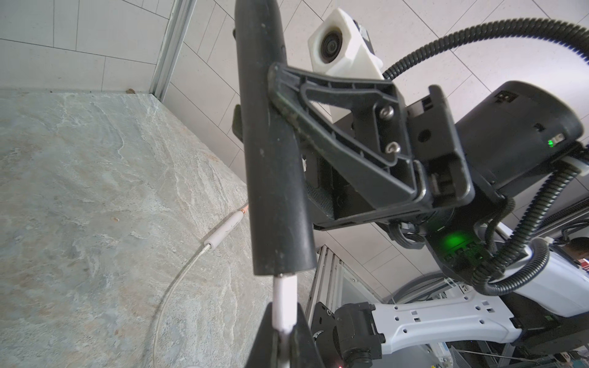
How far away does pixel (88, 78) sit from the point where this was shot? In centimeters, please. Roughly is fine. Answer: Its depth is about 46 cm.
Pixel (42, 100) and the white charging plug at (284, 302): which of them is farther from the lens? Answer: The more distant is pixel (42, 100).
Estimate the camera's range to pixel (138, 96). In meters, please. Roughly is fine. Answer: That's 0.56 m.
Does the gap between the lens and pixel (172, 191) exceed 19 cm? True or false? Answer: true
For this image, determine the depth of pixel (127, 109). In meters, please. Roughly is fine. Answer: Looks like 0.51 m.
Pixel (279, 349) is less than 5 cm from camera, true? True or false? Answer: false
